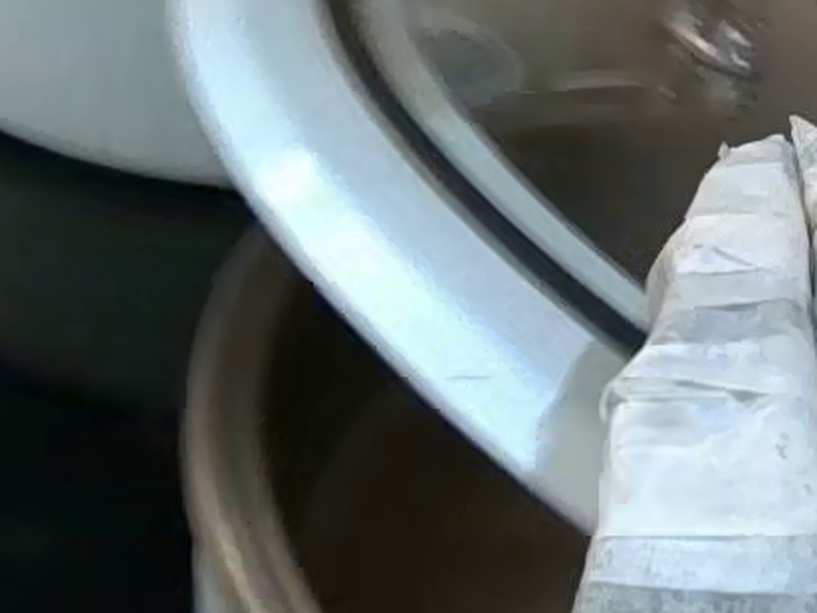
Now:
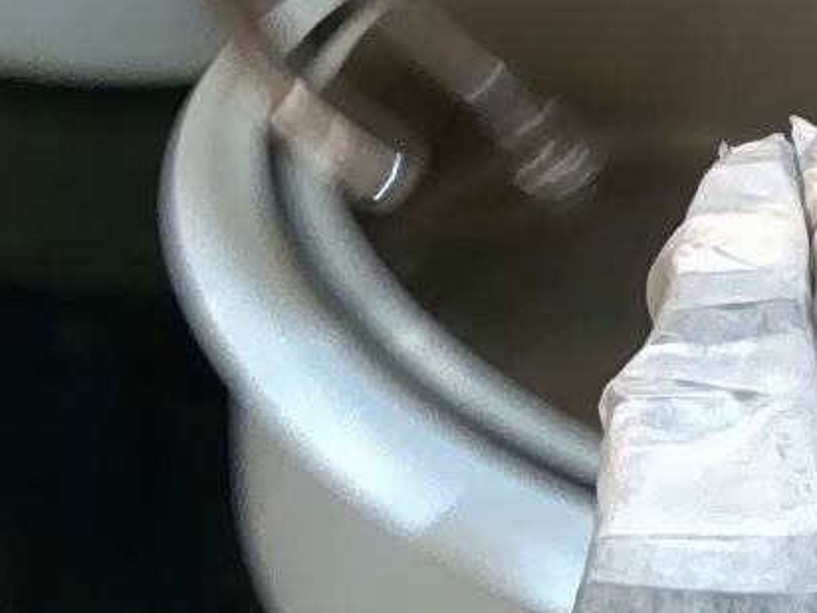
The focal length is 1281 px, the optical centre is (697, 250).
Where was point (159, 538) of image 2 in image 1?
out of view
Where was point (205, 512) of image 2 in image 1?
out of view
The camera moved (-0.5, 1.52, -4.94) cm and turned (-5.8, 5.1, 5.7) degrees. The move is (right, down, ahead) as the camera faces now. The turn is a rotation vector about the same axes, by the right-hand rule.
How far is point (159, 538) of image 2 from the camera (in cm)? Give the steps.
Match in image 1: out of view, so can't triangulate
Depth by eye ≈ 34.8 cm
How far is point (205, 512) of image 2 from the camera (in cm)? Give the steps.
Match in image 1: out of view, so can't triangulate
Depth by eye ≈ 35.9 cm
